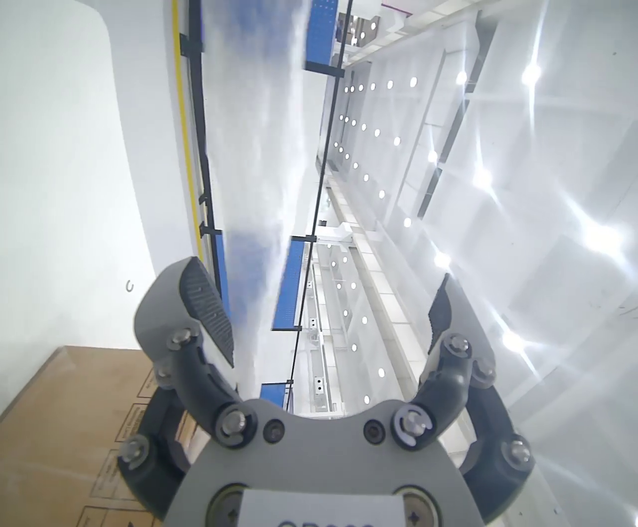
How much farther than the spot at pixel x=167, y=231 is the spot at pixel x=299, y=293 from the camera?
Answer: 1.27 m.
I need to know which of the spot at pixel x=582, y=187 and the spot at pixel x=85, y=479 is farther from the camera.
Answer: The spot at pixel x=582, y=187.
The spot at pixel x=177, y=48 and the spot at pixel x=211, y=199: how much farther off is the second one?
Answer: 0.72 m.
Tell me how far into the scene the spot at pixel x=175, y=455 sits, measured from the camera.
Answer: 0.07 m.
